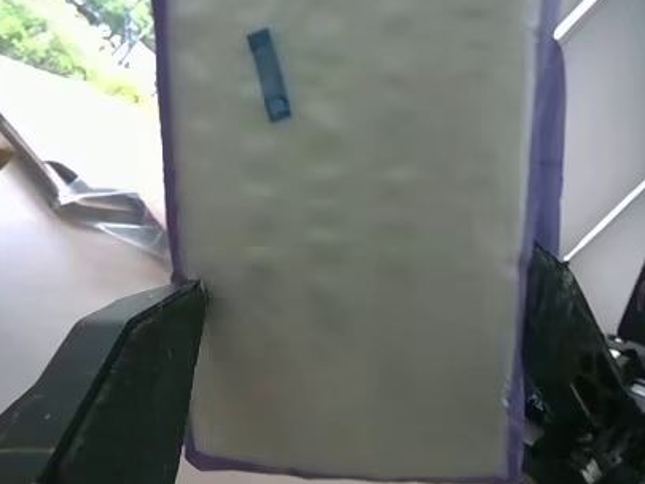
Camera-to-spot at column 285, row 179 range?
~106 mm

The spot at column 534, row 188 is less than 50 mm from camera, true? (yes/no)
no

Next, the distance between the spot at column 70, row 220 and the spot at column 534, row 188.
~471 mm

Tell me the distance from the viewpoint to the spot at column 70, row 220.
~510 mm

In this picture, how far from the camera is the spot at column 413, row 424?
~108 mm

